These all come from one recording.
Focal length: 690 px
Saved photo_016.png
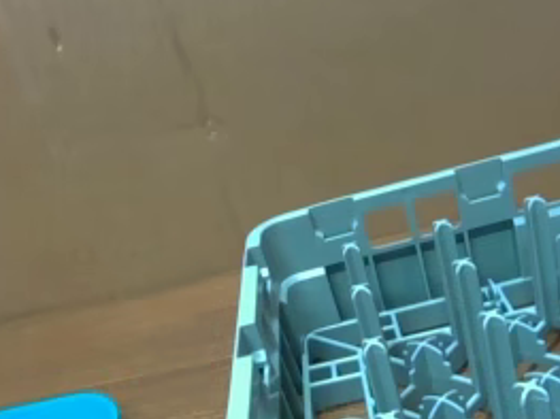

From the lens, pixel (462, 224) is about 43.4 centimeters away.
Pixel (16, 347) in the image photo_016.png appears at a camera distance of 63.6 centimeters.
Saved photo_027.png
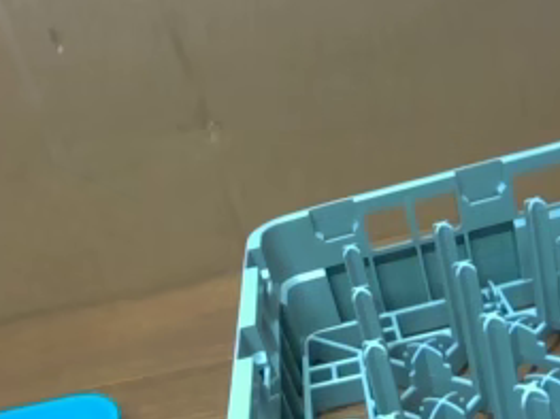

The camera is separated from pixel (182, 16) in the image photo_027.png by 57.1 centimeters.
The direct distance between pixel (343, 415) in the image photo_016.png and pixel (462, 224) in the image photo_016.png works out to 14.0 centimeters.
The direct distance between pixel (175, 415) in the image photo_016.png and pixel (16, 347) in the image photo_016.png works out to 25.3 centimeters.
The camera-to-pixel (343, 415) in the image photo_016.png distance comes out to 40.1 centimeters.
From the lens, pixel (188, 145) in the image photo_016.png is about 61.1 centimeters away.
